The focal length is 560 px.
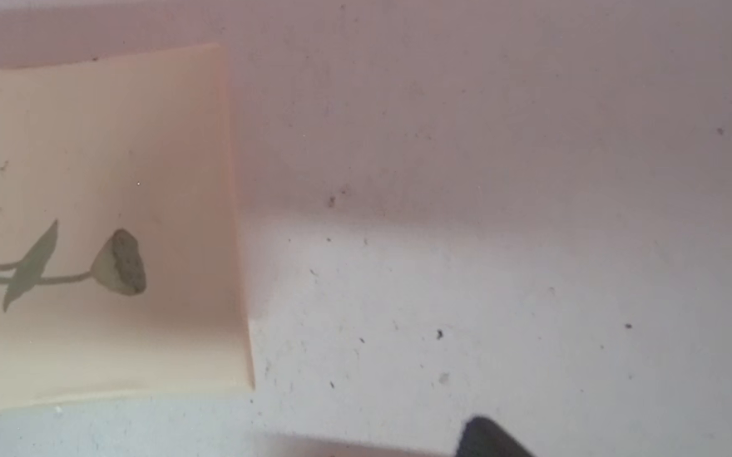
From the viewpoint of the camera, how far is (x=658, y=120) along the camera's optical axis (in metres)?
0.231

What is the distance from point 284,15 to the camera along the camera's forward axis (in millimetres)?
189

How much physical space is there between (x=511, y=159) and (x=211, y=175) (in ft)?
0.363

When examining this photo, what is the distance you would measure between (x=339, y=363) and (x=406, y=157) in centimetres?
6.8

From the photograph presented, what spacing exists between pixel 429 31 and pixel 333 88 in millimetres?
40

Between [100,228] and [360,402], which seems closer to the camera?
[100,228]

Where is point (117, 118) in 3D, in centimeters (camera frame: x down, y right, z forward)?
(-2.7, -6.7, 14.0)

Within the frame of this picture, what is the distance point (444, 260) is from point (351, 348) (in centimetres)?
4.2

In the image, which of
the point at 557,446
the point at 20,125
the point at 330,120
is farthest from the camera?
the point at 557,446

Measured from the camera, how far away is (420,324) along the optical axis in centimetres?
20.5

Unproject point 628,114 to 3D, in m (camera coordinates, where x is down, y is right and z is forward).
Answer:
(-0.039, 0.086, 0.227)

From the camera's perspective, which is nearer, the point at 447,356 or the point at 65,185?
the point at 65,185

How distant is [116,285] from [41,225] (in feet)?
0.084

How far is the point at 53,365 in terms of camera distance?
13.6 cm

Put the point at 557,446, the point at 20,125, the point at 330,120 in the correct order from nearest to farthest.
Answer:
the point at 20,125
the point at 330,120
the point at 557,446

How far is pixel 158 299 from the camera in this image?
14.5 cm

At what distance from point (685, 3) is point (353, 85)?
124 millimetres

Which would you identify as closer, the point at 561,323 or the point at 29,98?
the point at 29,98

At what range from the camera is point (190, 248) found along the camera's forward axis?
14.7 centimetres

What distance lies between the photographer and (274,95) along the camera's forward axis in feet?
0.618

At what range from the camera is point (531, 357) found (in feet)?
0.711

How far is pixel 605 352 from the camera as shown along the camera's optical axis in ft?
0.736

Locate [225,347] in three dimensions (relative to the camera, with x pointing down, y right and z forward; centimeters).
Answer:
(3.0, -3.8, 15.0)
